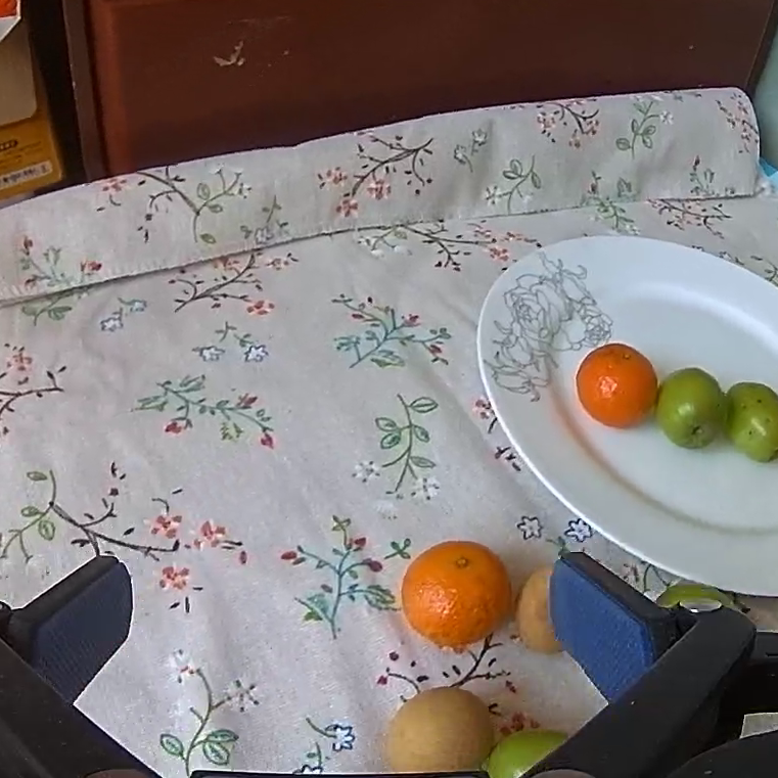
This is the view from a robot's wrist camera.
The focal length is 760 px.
A graduated filter darkens the photo progressively toward its top edge. Which of the tangerine at [457, 587] or the green fruit at [690, 407] gets darkened more?
the green fruit
Which side of the green fruit at [690, 407] is the inner side, facing the tangerine at [457, 587], in the image, right or left?
left
From the camera's view, can you rule out the tangerine at [457, 587] being to the right of the green fruit at [690, 407]?
yes
In a NumPy image array indexed as img[row, col] with row 0 at the top, is the row index of the green fruit at [690, 407] larger than that of the tangerine at [457, 587]?
no
Which side of the image, left or right, is farther from the white plate at [719, 517]?
left
Drag the floral cloth at [214, 374] horizontally toward the nearest side edge of the frame. Which of its sides is at the back, right or left?
right
